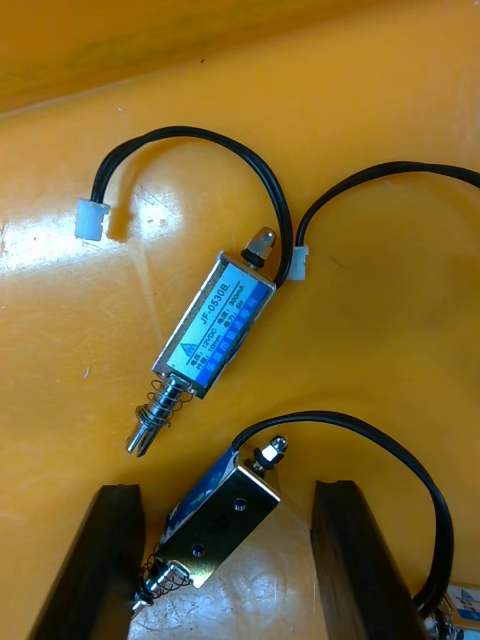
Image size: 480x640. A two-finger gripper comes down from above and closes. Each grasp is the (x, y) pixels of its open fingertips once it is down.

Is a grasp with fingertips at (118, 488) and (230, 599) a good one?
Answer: Yes

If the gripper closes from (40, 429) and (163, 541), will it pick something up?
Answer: No

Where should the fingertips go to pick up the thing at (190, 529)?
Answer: [[153, 468], [266, 555]]

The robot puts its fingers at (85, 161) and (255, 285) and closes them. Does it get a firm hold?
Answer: No

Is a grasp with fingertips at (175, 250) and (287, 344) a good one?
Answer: Yes

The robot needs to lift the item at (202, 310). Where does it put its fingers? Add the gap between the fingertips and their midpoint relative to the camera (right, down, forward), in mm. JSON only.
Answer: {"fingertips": [[125, 319], [254, 399]], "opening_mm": 37, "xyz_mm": [-10, 12, 96]}

